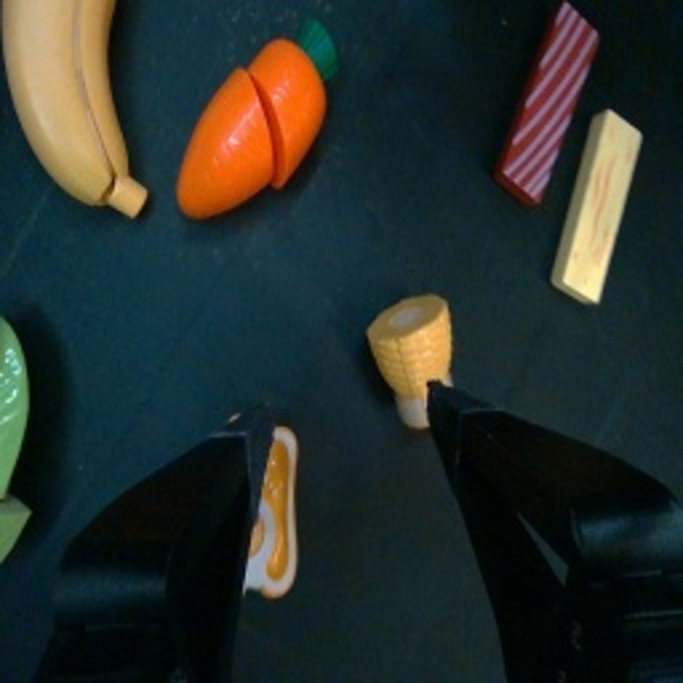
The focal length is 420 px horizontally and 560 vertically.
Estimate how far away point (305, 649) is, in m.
0.229
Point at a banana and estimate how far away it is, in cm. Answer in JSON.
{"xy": [70, 108], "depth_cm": 16.0}
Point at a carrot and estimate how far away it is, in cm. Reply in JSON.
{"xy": [254, 134], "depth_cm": 17.0}
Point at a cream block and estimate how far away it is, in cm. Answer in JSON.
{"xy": [596, 206], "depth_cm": 23.1}
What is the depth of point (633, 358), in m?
0.255
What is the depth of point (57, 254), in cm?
18.6
